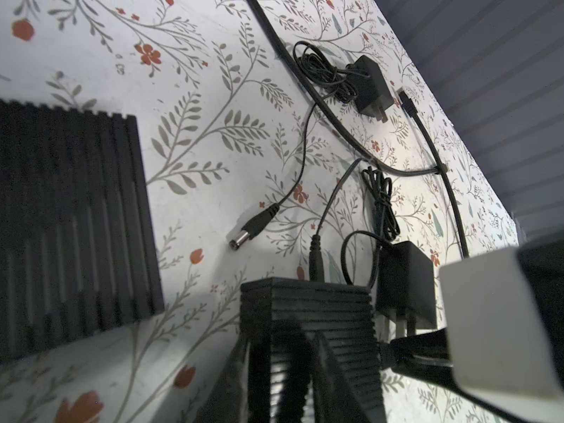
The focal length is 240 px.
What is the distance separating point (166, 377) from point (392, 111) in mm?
348

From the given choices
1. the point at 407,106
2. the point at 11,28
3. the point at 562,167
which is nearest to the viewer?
the point at 11,28

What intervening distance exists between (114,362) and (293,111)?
0.177 metres

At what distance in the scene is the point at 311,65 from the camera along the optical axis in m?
0.211

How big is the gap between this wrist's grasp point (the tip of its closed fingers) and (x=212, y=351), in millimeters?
30

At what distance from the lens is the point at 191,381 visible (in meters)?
0.093

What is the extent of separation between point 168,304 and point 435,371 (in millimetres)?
135

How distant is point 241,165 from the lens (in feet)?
0.467

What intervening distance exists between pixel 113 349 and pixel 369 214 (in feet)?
0.614

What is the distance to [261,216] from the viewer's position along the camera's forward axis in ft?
0.426

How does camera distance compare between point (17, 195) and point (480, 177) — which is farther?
point (480, 177)

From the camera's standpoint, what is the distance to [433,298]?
0.178 m

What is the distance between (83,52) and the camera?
11.0 centimetres

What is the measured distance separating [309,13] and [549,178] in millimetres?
582

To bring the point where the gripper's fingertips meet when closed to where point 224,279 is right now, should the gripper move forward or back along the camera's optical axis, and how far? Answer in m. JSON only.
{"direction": "forward", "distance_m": 0.020}

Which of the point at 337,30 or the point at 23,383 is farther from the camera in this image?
the point at 337,30

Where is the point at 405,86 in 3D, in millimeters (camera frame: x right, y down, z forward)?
(204, -192, 392)

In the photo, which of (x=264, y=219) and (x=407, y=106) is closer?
(x=264, y=219)

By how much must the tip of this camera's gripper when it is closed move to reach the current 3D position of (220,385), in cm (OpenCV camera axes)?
(-1.7, -0.4, -2.6)

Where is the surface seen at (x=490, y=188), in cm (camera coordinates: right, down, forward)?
(43.5, -4.5, 49.8)

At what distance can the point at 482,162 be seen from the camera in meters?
0.532

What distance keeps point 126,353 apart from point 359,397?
0.315 feet

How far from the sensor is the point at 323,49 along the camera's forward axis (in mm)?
258

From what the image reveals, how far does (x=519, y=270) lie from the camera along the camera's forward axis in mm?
53

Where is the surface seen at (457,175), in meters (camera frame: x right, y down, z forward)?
(0.289, -0.056, 0.394)

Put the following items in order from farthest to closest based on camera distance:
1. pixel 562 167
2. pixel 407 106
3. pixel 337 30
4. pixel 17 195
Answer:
pixel 562 167, pixel 407 106, pixel 337 30, pixel 17 195

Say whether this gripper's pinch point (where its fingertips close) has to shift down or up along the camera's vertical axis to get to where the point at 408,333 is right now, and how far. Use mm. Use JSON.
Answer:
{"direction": "down", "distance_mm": 27}
